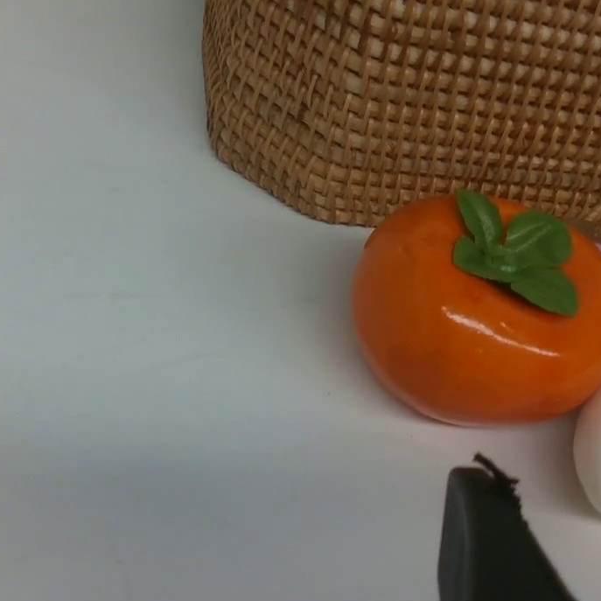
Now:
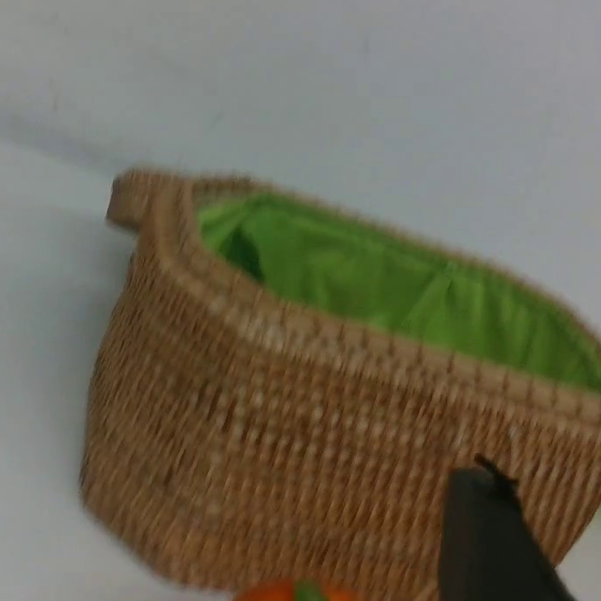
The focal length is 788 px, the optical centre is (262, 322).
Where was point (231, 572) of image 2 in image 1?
[380, 205]
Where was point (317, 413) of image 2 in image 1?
[470, 18]
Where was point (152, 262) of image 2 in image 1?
out of view
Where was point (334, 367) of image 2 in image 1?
out of view
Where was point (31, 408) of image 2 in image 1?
[147, 62]
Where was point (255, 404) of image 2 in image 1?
[395, 12]
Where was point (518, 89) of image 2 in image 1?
out of view
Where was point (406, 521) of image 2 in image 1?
[574, 144]
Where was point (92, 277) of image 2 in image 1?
out of view
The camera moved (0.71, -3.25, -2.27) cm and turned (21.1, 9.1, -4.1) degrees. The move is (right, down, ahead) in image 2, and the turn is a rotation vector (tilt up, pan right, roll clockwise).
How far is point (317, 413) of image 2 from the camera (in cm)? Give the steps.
In image 1: (470, 18)
Lens distortion: small
Without the rotation = (470, 18) rotated by (-21.1, -9.1, 4.1) degrees = (340, 336)
Parallax in y = 336 - 413 = -77 px
Pixels from centre = 336 - 322 = 14 px
Depth = (focal length * move down - pixels from centre * move ahead) / parallax = (788 * (-3.25) - 14 * (-2.27)) / (-77) = (-2561 - (-31.78)) / (-77) = -2529.22 / (-77) = 32.8 cm
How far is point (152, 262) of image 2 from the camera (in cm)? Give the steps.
In image 1: out of view, so can't triangulate
Depth ≈ 32.9 cm
